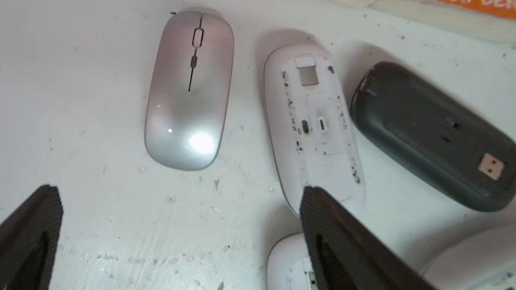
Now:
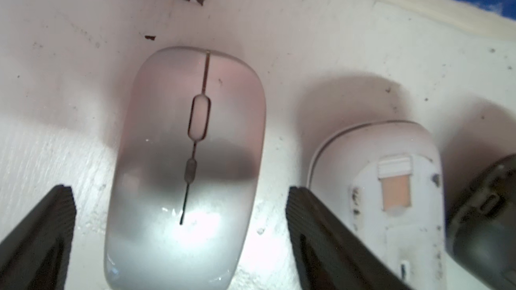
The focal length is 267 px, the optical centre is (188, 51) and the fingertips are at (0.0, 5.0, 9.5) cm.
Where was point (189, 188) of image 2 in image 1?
[193, 71]
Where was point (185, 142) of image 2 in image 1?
[190, 48]
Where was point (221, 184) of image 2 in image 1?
[210, 70]
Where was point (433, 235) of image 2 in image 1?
[336, 101]
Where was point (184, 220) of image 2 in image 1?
[190, 89]
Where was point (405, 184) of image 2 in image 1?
[313, 71]
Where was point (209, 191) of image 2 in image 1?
[204, 73]
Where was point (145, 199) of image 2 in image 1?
[169, 77]
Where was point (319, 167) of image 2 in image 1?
[266, 69]
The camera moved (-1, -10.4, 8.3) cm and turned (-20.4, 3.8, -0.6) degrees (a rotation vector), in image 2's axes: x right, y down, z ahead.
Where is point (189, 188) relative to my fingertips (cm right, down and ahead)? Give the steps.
Same point in image 1: (193, 71)
Lens distortion: small
Without the rotation = (193, 71) rotated by (20.4, -3.8, 0.6) degrees = (175, -26)
Shift in y = -26 - 188 = -214 px
Pixels from centre = -26 - 51 = -77 px
Depth = (focal length · move down - pixels from centre · move ahead) / shift = (267 · (-10.4) - (-77) · 8.3) / (-214) = (-2776.8 - (-639.1)) / (-214) = -2137.7 / (-214) = 10.0 cm
Right of the camera ≈ 0.0 cm
Down from the camera ≈ 4.8 cm
Offset = (right, down, depth) - fingertips = (0.0, 4.8, 10.0) - (0.0, 5.0, 9.5) = (0.0, -0.2, 0.5) cm
Would the fingertips close on that exact spot? maybe
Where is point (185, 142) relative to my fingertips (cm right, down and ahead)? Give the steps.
Same point in image 1: (190, 48)
Lens distortion: small
Without the rotation = (190, 48) rotated by (20.4, -3.8, 0.6) degrees = (172, -52)
Shift in y = -52 - 142 = -194 px
Pixels from centre = -52 - 51 = -103 px
Depth = (focal length · move down - pixels from centre · move ahead) / shift = (267 · (-10.4) - (-103) · 8.3) / (-194) = (-2776.8 - (-854.9)) / (-194) = -1921.9 / (-194) = 9.9 cm
Right of the camera ≈ -0.1 cm
Down from the camera ≈ 3.2 cm
Offset = (right, down, depth) - fingertips = (-0.1, 3.2, 9.9) - (0.0, 5.0, 9.5) = (-0.1, -1.8, 0.4) cm
Would the fingertips close on that exact spot? maybe
